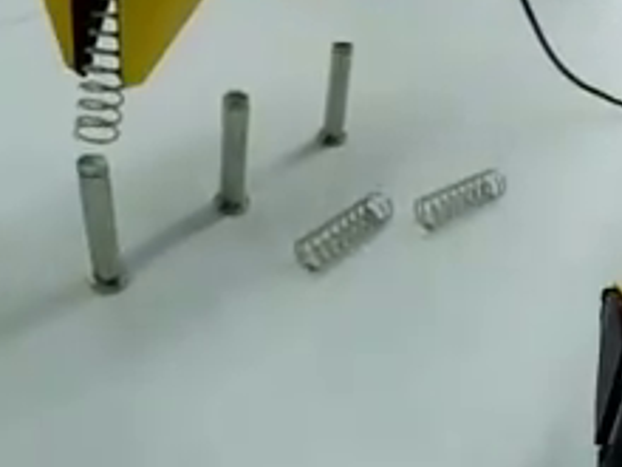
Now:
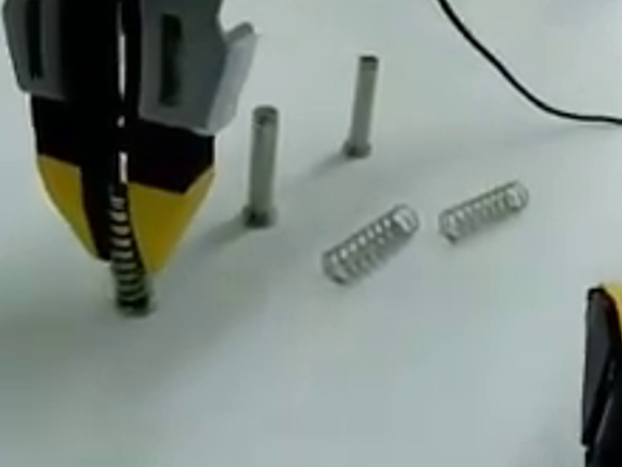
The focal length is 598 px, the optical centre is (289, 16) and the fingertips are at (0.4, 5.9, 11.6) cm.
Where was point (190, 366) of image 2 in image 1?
[169, 353]
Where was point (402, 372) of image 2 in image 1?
[376, 361]
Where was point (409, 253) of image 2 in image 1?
[383, 240]
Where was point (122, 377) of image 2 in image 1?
[99, 363]
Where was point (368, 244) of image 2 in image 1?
[342, 232]
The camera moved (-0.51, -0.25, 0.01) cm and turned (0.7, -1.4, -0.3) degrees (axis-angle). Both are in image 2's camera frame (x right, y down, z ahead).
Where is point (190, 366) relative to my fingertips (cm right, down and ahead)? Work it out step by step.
In image 1: (169, 353)
Lens distortion: too large to triangulate
Depth ≈ 18.6 cm
Right of the camera ≈ -3.5 cm
Down from the camera ≈ 12.5 cm
Offset = (right, down, depth) - fingertips = (-3.5, 12.5, 18.6) - (0.4, 5.9, 11.6) = (-3.9, 6.6, 7.0) cm
Between the fingers? no
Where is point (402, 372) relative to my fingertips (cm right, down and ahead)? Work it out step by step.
In image 1: (376, 361)
Lens distortion: too large to triangulate
Depth ≈ 18.8 cm
Right of the camera ≈ 4.1 cm
Down from the camera ≈ 13.0 cm
Offset = (right, down, depth) - fingertips = (4.1, 13.0, 18.8) - (0.4, 5.9, 11.6) = (3.7, 7.1, 7.2) cm
Between the fingers? no
